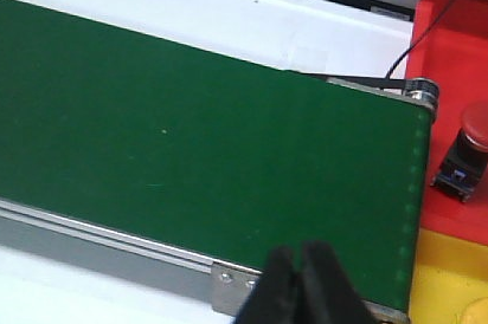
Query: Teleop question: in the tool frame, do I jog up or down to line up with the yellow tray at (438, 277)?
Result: Down
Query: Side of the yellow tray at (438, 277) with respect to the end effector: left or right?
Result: Right
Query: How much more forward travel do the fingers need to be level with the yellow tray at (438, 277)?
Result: Approx. 9.6 inches
